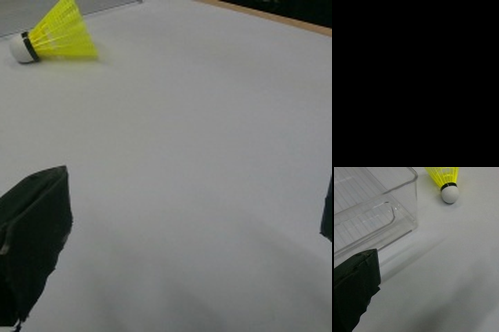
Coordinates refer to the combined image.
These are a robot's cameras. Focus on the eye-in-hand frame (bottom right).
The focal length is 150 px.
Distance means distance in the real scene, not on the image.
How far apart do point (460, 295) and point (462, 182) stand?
0.648 feet

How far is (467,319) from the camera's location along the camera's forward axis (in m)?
0.154

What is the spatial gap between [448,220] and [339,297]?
183 millimetres

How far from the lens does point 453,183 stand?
0.706ft

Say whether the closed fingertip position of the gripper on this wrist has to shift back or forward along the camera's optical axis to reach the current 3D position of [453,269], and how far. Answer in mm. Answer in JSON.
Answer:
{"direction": "forward", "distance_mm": 71}

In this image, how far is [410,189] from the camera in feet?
0.490

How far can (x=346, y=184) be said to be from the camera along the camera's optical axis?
0.257m

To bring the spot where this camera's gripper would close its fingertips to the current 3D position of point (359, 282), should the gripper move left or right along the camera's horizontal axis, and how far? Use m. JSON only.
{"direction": "left", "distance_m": 0.053}

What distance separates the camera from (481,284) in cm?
17.1

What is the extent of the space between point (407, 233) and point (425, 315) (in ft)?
0.352

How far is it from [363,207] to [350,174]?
17.2cm

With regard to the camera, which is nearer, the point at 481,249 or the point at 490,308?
the point at 490,308

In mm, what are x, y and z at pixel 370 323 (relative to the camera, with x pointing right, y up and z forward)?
(-45, -75, 159)

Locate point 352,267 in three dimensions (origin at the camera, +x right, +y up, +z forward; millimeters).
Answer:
(-29, -8, 73)

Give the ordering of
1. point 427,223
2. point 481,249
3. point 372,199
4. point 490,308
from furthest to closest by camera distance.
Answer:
point 427,223
point 481,249
point 490,308
point 372,199

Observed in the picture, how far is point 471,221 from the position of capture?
0.705ft

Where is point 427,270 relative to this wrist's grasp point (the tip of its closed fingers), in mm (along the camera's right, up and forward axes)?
(-13, -18, 72)

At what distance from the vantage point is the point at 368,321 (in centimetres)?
16.0

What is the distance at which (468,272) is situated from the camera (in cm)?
17.9

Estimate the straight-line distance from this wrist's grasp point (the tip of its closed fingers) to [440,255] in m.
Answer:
0.081

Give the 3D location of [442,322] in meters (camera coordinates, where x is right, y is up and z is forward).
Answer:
(0.027, -0.077, 0.154)

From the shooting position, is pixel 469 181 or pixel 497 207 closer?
pixel 497 207

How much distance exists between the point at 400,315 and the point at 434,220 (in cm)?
13.1

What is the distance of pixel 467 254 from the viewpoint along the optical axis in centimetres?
19.0

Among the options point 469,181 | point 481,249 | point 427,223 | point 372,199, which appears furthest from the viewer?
point 469,181

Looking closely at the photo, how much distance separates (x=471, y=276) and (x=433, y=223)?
0.300 feet

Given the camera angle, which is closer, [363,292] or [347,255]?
[363,292]
